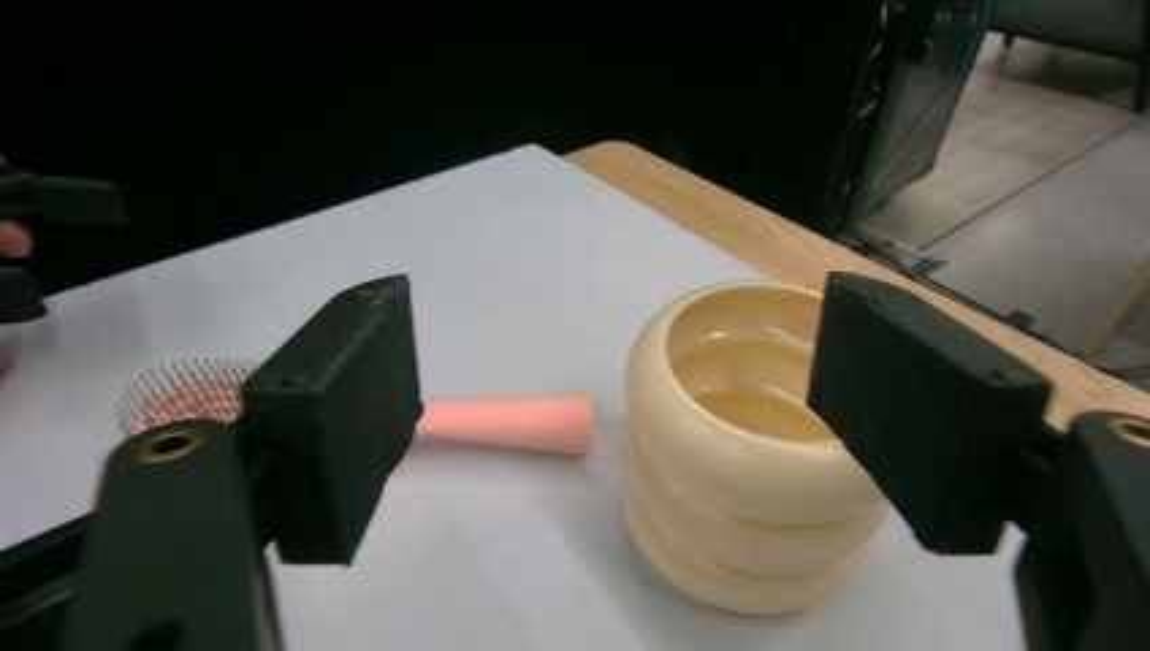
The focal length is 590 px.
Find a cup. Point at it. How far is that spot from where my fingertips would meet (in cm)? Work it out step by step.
Where the fingertips would meet: at (620, 359), depth ≈ 11.2 cm
Cup: at (744, 448), depth ≈ 17.5 cm
Ahead = object depth - fingertip depth = 17.5 - 11.2 = 6.3 cm
Right of the fingertips ≈ 4.2 cm
Down from the fingertips ≈ 3.0 cm
Total distance = √(ahead² + right² + down²) = √(6.3² + 4.2² + 3.0²) = 8.1 cm
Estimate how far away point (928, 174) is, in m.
2.017
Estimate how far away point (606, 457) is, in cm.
29.3
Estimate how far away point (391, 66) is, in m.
0.709
